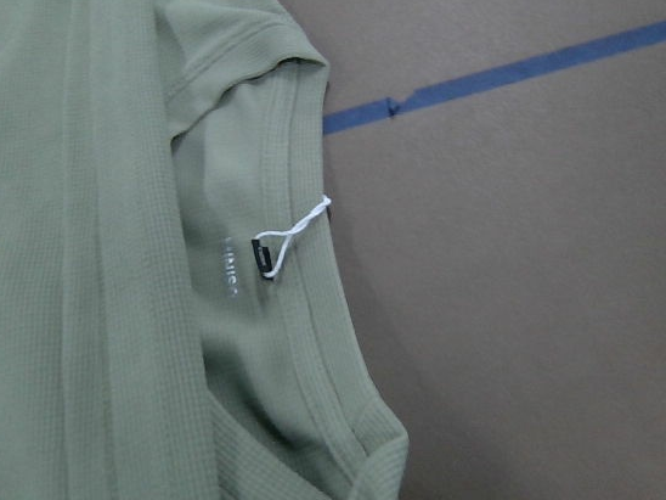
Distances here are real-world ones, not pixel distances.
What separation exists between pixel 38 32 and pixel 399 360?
0.821 ft

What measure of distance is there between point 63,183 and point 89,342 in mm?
77

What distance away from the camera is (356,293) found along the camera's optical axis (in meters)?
0.22

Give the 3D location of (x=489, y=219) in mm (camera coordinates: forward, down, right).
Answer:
(222, -12, 62)

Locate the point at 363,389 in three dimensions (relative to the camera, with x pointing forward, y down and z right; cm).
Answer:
(19.4, 4.8, 1.1)

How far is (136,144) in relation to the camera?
0.773ft

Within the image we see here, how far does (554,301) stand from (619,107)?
0.09 metres

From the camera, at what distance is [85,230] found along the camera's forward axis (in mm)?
237

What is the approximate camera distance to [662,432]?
0.19 meters

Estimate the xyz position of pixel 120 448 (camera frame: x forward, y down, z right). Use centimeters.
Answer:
(19.0, 6.7, -7.1)

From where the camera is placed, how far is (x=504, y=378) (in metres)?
0.20

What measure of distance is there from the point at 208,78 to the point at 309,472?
0.584 feet

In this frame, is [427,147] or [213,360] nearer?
[213,360]

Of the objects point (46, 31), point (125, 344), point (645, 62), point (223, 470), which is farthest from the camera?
point (46, 31)

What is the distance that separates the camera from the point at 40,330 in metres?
0.23

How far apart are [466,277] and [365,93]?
95mm

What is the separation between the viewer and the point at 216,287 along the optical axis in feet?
0.74

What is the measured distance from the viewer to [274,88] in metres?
0.26

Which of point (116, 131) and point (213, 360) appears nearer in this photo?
point (213, 360)

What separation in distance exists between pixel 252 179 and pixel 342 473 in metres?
0.12

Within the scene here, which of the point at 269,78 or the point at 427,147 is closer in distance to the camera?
the point at 427,147

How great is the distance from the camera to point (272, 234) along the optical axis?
0.23 metres

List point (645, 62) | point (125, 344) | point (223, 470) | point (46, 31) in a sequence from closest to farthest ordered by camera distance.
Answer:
point (223, 470) < point (125, 344) < point (645, 62) < point (46, 31)
